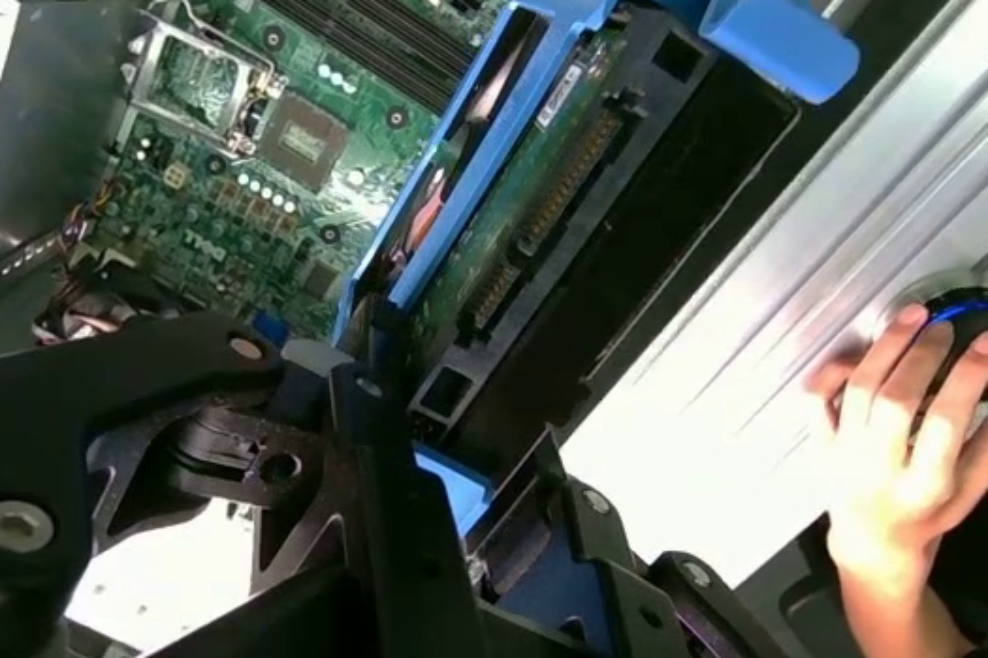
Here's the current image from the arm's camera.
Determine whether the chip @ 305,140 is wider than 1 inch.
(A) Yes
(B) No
A
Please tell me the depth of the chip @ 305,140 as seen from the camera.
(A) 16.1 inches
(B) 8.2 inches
A
